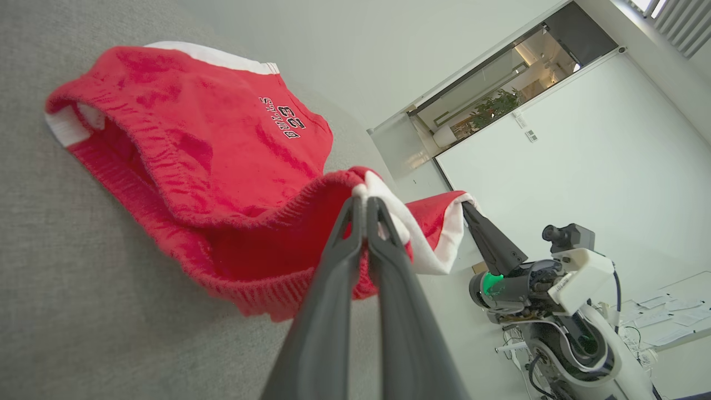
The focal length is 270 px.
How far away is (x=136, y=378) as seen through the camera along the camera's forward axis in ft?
0.386

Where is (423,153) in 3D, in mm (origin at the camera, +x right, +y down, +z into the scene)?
(941, -504, 3708)

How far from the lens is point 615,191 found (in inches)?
108.05

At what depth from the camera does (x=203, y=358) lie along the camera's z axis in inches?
5.68

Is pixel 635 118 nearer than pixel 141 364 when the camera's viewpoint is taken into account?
No

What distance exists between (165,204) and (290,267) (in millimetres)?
72

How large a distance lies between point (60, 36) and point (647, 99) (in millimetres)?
4260

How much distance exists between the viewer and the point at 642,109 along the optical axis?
2724mm

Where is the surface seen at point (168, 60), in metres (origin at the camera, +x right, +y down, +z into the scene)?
(-0.134, -0.093, 0.189)

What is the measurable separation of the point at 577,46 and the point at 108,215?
4.410 meters

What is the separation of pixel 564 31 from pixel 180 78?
443.6 cm

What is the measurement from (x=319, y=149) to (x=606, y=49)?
4197 mm

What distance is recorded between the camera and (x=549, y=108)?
3161mm

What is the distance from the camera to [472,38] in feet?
3.109

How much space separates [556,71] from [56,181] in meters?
4.445

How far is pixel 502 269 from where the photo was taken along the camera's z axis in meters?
0.269

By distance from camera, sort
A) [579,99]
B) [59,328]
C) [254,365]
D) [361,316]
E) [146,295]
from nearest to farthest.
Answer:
[59,328], [146,295], [254,365], [361,316], [579,99]

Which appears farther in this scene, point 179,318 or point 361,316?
point 361,316

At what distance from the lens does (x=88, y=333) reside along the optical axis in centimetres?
11.0

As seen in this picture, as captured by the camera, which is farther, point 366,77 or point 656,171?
point 656,171

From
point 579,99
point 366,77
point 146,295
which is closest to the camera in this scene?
point 146,295

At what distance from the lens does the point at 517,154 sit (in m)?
3.267

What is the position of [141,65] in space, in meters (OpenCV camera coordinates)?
(-0.137, -0.080, 0.169)
